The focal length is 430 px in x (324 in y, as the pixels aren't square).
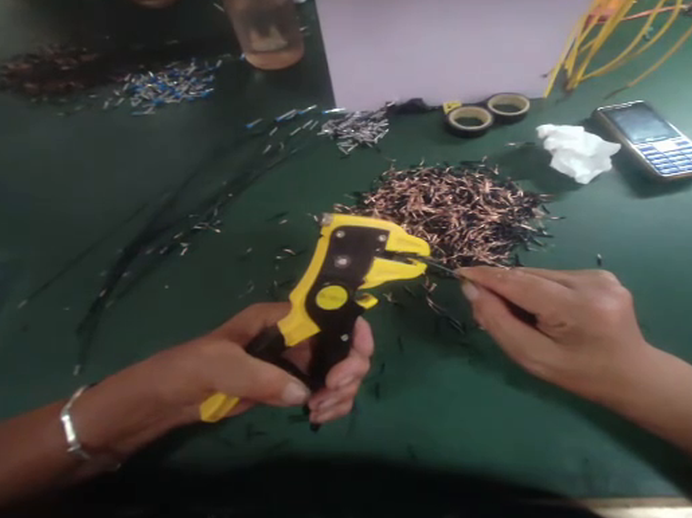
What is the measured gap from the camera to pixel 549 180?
0.40 meters

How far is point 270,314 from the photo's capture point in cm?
26.5

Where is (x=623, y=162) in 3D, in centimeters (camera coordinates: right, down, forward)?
(26.3, -12.2, 38.9)

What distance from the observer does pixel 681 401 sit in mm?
226

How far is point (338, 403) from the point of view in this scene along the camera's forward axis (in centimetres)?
25.9

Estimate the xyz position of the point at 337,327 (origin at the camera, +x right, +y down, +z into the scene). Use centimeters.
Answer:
(-0.4, 5.1, 25.4)

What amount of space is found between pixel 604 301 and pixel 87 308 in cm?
40.5

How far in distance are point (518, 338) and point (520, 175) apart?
0.25m

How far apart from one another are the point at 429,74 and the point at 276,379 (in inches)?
15.76

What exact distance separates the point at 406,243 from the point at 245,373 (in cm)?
12.5

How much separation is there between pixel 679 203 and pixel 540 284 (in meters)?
0.27

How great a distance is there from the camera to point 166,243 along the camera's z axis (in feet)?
1.35

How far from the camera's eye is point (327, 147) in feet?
1.45

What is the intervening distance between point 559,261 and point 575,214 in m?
0.07

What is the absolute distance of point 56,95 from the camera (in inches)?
21.01

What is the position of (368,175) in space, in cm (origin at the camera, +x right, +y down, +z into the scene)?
(2.4, -11.3, 42.3)

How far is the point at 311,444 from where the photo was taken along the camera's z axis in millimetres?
320

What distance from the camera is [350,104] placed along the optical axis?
44.9cm
